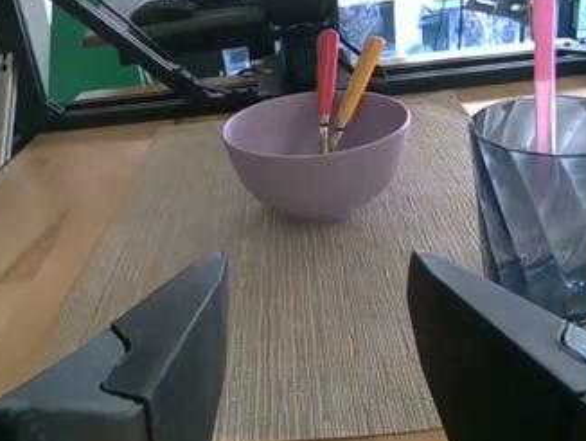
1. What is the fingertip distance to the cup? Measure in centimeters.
approximately 23.4 cm
